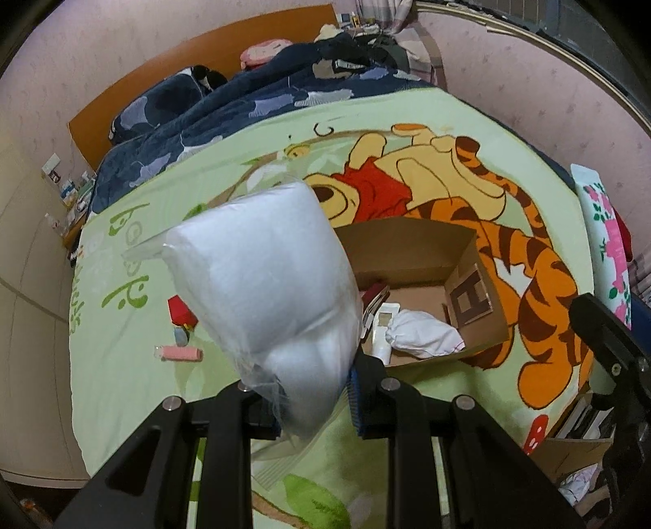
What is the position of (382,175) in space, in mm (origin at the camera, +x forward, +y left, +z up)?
(548, -151, 228)

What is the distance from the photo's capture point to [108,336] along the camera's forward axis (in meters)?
0.440

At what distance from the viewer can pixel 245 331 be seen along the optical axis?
0.065 meters

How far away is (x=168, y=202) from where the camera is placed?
0.636 metres

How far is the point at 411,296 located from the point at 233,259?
1.260ft

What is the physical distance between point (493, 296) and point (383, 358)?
7.26 inches

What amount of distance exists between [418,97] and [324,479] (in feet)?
3.884

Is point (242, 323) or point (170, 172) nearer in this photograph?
point (242, 323)

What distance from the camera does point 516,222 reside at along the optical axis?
446mm

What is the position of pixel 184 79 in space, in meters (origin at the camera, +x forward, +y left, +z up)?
(0.952, 0.766, 1.100)

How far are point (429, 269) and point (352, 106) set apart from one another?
69.7 cm

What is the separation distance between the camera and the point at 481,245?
43.1cm

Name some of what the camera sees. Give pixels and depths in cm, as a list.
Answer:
- open cardboard box [427, 252]: 32.5 cm
- white bottle [381, 330]: 36.9 cm
- pink roll [179, 353]: 39.3 cm
- dark blue quilt [212, 110]: 92.3 cm
- white cloth [423, 332]: 32.2 cm

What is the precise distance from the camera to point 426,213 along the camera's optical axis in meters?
0.477

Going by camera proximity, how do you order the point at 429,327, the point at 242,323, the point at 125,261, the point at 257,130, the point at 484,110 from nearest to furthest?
the point at 242,323 → the point at 429,327 → the point at 125,261 → the point at 257,130 → the point at 484,110

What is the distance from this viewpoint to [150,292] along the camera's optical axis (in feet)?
1.597

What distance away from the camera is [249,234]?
6.9 cm

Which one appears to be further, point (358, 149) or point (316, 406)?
point (358, 149)
